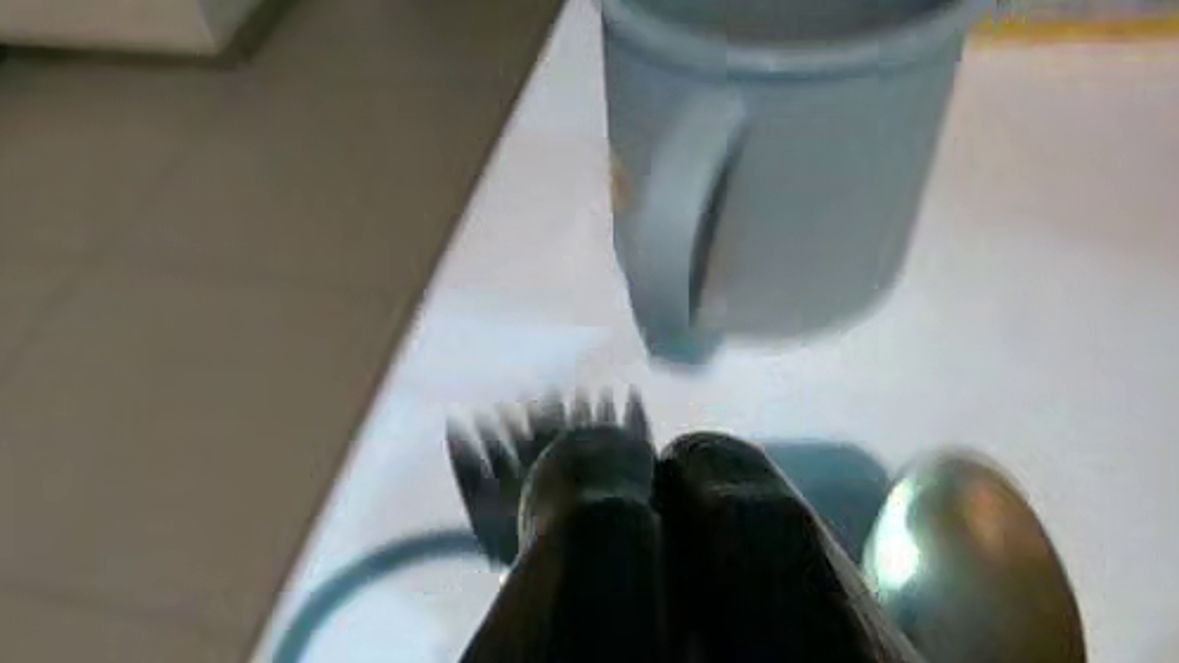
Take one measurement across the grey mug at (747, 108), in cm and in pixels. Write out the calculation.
True size ~ 6.8 cm
Opposite edges: (608, 122), (949, 90)
Size in pixels = sqrt((949 - 608)**2 + (122 - 90)**2) = 342 px
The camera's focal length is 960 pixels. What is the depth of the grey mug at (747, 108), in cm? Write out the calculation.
Distance from the camera = focal length * true size / size in pixels = 960 * 6.8 / 342 = 19.1 cm
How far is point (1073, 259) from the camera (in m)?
0.251
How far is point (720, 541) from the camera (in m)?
0.076
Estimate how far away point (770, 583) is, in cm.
7.0
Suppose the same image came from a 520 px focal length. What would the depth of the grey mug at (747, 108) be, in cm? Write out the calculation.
Distance from the camera = focal length * true size / size in pixels = 520 * 6.8 / 342 = 10.3 cm
